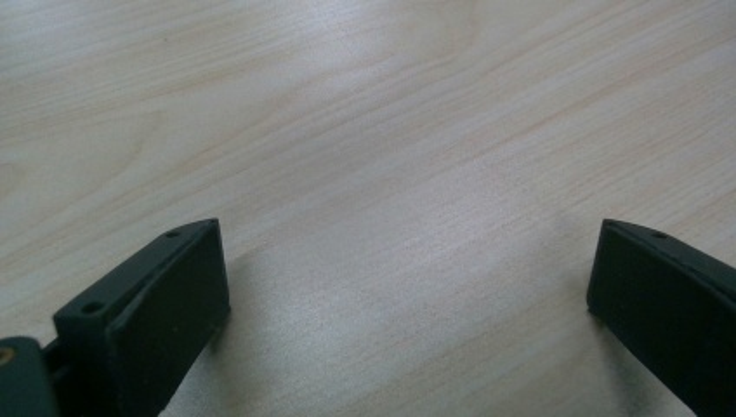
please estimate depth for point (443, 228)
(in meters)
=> 0.113 meters
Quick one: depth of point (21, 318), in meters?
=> 0.102 meters
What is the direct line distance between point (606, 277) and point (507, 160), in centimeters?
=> 5.4 centimeters
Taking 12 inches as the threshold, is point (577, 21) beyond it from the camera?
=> Nope
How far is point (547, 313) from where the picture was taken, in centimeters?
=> 10.4 centimeters
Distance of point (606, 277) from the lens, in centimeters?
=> 7.9 centimeters
